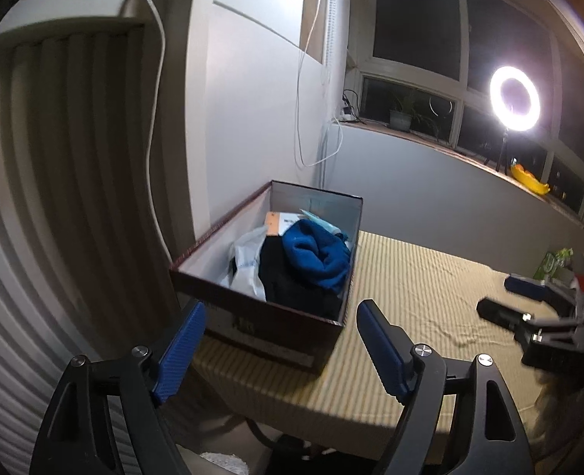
So how far away from us is the dark garment at (x=286, y=284) in this picture, in inches? A rough figure will do. Answer in JSON.
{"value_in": 11}
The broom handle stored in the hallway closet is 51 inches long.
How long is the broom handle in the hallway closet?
The broom handle is 51 inches long.
How far from the camera would you say the blue cloth at (x=317, y=253) is, in inches? A rough figure will do. Answer in JSON.
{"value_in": 14}
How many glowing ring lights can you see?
Just one
Measure the blue cloth at (x=317, y=253) to the dark garment at (x=286, y=284), straight line. Give it in inches. A rough figure will do. Answer in JSON.
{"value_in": 3}
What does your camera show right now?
A box holding blue, black and white items sits on a wooden surface, with a glowing ring light by the dark windows and black gripper parts in the foreground.
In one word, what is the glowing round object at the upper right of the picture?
Light
which one is more distant the spot at (x=251, y=301) or the spot at (x=194, y=171)
Answer in JSON.
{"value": "spot at (x=194, y=171)"}
